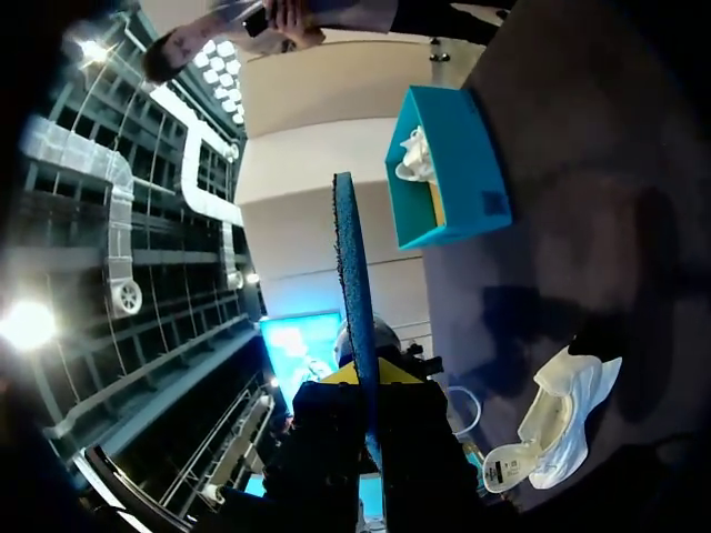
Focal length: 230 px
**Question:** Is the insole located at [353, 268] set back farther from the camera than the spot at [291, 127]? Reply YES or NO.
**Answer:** NO

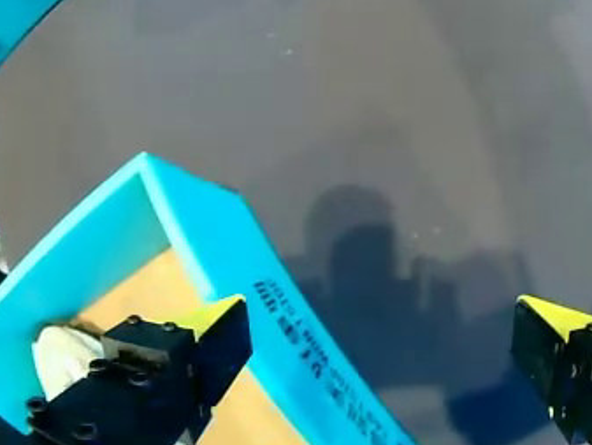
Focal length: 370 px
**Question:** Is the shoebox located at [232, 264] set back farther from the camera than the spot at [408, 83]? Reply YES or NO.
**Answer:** NO

